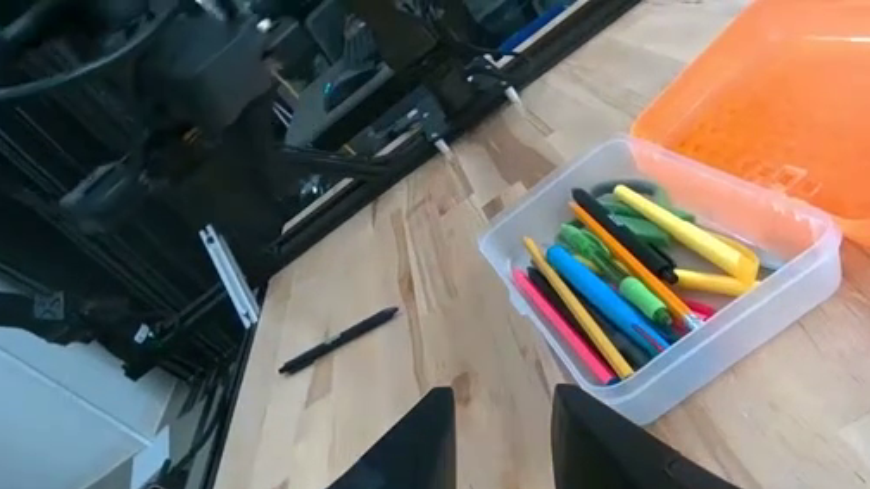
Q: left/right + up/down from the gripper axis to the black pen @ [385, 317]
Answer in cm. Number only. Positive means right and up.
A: -6.7, -12.4
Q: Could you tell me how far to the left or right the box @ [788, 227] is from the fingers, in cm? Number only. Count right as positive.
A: 15.3
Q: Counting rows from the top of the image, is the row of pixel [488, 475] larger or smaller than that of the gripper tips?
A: larger
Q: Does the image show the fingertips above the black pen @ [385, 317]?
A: no
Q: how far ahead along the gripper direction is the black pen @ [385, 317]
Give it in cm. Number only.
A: 37.1
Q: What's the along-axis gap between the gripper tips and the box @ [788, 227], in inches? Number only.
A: 6.7
